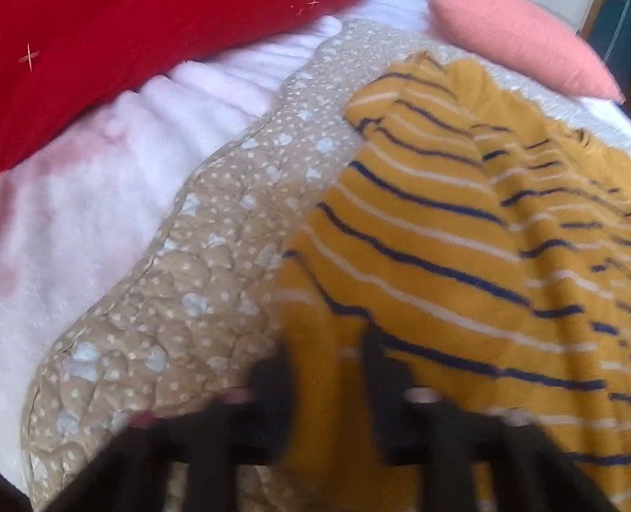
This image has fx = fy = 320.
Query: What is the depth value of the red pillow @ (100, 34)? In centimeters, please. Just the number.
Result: 17.0
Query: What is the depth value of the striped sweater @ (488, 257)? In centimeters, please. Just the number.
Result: 15.0
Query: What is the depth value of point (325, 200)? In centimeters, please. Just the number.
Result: 16.7
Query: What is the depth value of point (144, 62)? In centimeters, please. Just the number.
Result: 23.2
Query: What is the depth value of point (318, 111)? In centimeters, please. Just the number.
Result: 23.8
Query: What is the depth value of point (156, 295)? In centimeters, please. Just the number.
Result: 13.5
